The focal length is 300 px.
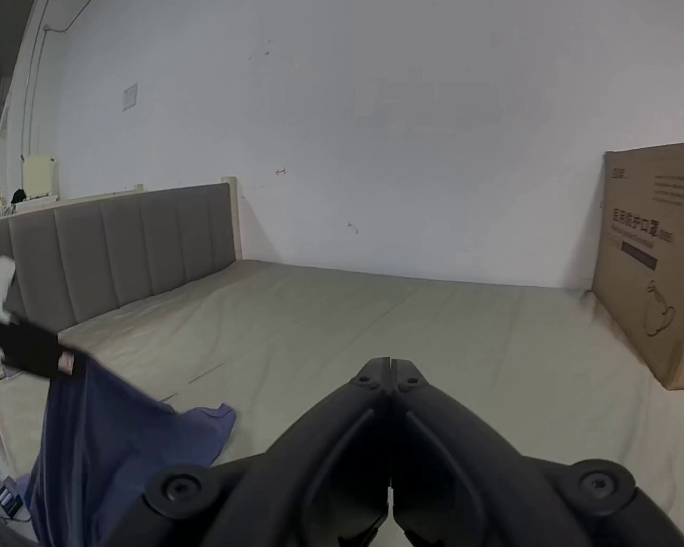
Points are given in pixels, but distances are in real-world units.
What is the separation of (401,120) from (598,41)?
0.813m

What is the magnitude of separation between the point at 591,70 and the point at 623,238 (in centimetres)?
59.6

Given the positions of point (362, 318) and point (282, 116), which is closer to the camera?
point (362, 318)

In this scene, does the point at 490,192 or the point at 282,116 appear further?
the point at 282,116

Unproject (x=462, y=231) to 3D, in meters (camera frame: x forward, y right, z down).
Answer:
(0.991, 0.422, -0.142)

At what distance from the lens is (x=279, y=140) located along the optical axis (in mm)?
1173

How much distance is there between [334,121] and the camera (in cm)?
105.4

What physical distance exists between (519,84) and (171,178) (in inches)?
68.45

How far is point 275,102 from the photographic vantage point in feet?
3.698

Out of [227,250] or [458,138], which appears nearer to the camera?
[458,138]

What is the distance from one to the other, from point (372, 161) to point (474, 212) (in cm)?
41.4

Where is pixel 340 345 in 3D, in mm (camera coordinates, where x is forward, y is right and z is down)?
(677, -7, 164)

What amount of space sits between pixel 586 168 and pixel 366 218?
826mm

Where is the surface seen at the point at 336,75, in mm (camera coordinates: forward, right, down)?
(990, -42, -751)

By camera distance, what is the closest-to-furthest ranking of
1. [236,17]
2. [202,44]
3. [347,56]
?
[347,56] → [236,17] → [202,44]

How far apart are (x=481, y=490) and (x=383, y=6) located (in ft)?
4.277

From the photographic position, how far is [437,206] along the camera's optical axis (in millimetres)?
1002

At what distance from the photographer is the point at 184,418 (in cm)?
43.7

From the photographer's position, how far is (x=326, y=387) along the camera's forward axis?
1.763ft

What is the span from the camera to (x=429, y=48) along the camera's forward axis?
82.5 cm

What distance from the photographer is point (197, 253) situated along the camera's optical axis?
3.811 ft

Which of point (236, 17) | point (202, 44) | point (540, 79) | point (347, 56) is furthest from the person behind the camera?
point (202, 44)

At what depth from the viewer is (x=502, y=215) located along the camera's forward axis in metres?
0.919
